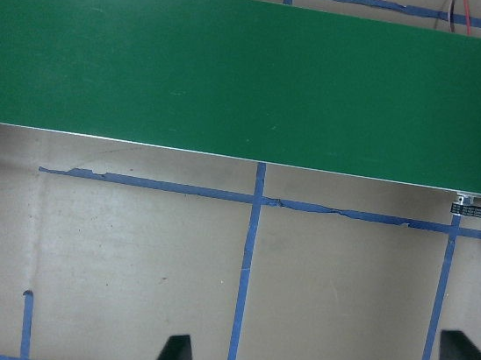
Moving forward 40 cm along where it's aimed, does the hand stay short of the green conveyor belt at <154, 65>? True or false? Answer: False.
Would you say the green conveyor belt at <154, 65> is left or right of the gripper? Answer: left
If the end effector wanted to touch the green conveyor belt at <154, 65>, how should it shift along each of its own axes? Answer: Left 13.4 cm, up 15.5 cm and forward 24.6 cm.
